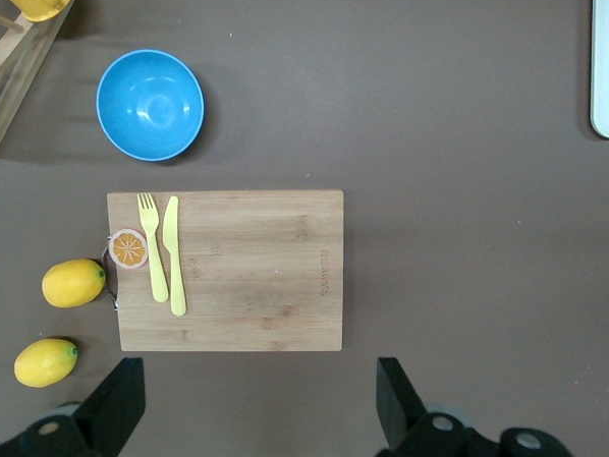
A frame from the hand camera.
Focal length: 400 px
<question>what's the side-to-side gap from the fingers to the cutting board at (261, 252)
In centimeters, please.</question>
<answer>2.6 to the left</answer>
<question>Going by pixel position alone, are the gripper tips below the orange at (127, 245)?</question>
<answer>yes</answer>
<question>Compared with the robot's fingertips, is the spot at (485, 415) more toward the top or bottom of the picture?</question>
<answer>bottom</answer>
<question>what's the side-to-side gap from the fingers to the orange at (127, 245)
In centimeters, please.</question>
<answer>21.4 to the left</answer>
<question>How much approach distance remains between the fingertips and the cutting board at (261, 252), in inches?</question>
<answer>15.5</answer>
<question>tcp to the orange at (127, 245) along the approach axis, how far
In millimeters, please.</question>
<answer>390</answer>
